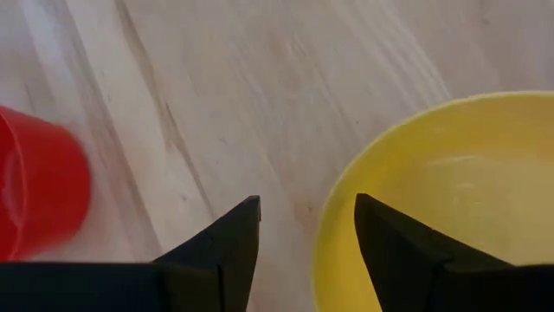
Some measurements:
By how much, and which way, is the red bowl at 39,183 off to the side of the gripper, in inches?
6.0in to the left
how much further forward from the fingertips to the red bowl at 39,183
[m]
Approximately 0.052m
